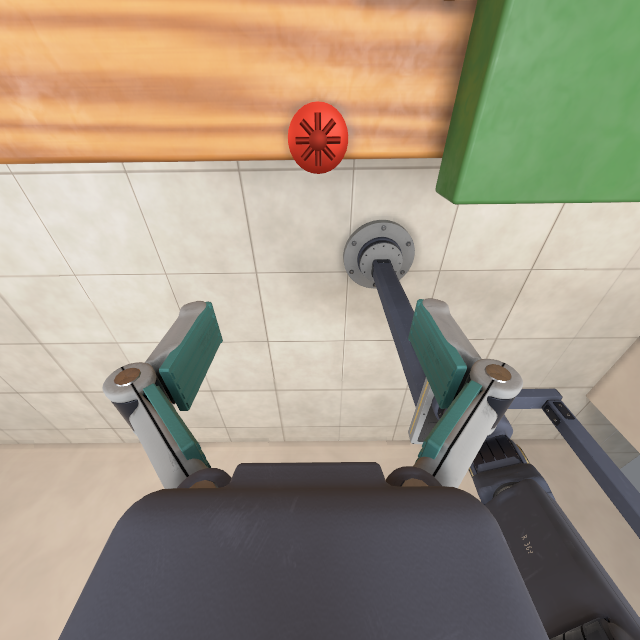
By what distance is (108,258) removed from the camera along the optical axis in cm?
144.2

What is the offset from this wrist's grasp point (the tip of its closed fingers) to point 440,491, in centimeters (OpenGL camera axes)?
(2.5, -3.3, 8.4)

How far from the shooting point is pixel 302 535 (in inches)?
1.78

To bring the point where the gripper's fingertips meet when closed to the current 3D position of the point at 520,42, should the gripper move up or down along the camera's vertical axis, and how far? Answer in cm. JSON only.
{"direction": "up", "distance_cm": 31.6}

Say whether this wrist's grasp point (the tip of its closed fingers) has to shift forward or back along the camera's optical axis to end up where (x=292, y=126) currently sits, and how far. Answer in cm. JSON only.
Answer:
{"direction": "forward", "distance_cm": 28.4}

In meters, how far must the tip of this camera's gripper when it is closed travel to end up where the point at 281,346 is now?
1.716

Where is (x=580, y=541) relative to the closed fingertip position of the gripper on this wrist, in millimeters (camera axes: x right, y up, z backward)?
(259, -218, -132)

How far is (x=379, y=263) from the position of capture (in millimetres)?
1287

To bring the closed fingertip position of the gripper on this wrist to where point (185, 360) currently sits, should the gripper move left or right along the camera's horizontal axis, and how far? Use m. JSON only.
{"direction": "left", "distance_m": 0.049}

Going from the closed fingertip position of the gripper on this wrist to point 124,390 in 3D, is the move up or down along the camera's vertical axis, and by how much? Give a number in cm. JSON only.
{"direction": "down", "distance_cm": 2.2}

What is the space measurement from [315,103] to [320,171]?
0.090 m

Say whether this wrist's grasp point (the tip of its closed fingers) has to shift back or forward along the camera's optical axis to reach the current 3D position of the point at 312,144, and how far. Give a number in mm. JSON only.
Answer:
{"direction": "forward", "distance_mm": 288}

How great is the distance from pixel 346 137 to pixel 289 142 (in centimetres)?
9.0

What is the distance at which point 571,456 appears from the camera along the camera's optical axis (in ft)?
7.884

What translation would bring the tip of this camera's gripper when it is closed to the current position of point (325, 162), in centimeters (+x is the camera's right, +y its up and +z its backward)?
(1.2, 25.8, -31.1)

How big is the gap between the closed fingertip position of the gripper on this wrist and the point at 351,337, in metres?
1.658

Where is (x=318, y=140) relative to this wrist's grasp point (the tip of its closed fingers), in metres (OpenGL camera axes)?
(0.000, 0.277, -0.285)

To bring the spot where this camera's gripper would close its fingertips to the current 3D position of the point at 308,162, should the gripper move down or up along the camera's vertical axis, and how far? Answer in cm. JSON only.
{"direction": "up", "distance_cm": 25.8}

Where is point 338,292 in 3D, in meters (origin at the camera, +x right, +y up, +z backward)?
(0.106, 0.158, -1.572)

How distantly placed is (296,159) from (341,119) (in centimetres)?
8.9
